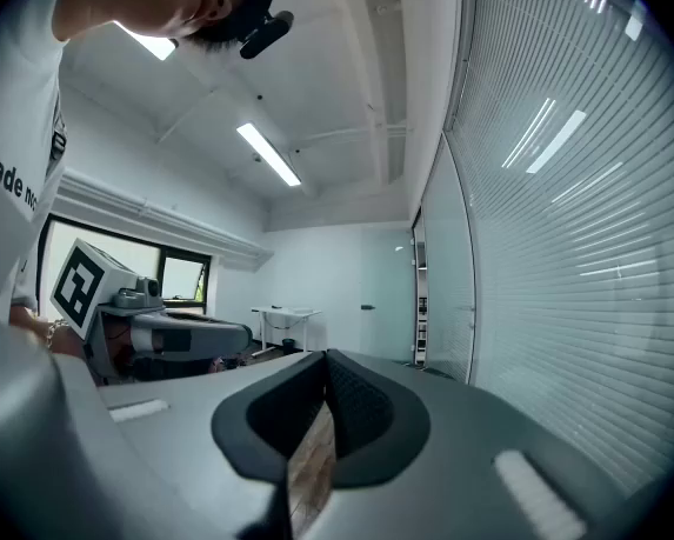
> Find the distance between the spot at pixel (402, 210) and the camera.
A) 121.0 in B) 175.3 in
A) 121.0 in
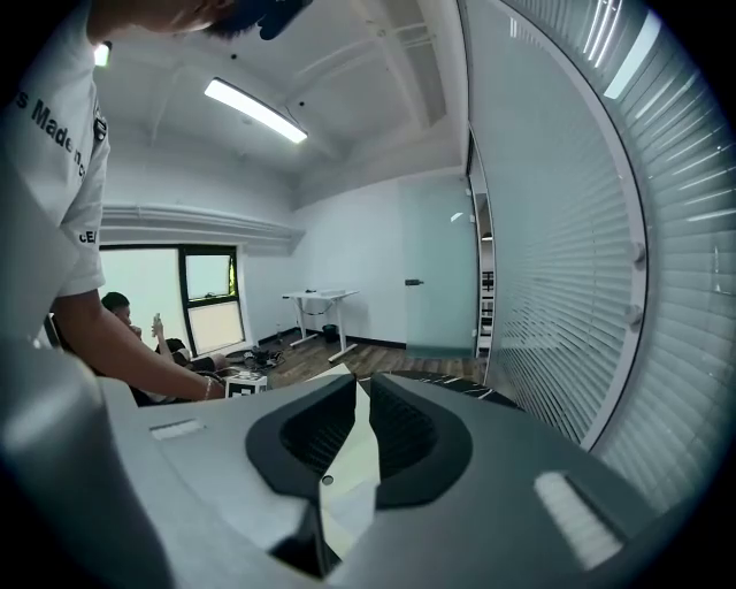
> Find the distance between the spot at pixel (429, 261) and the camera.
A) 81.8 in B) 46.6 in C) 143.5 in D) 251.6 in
A) 81.8 in
